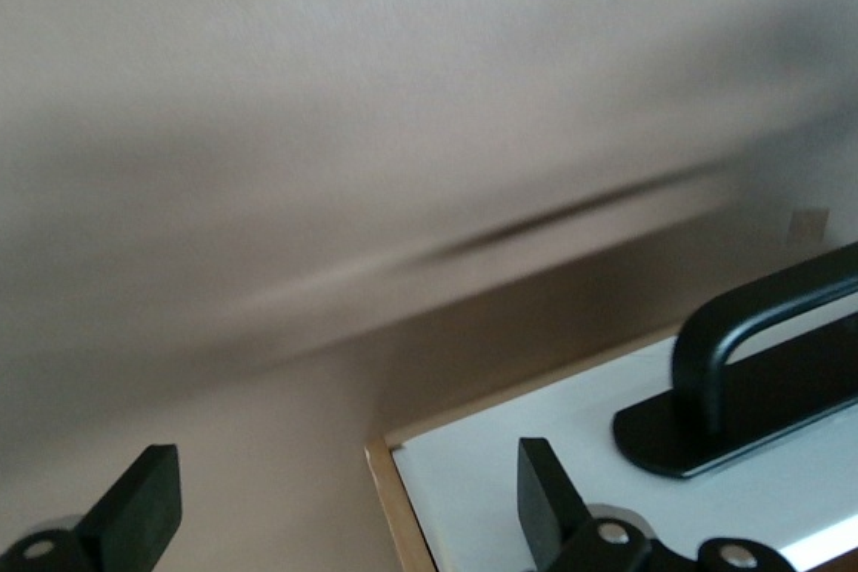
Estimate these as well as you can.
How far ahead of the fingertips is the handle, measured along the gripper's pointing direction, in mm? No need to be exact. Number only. 52
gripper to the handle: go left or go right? right
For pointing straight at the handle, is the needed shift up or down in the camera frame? up
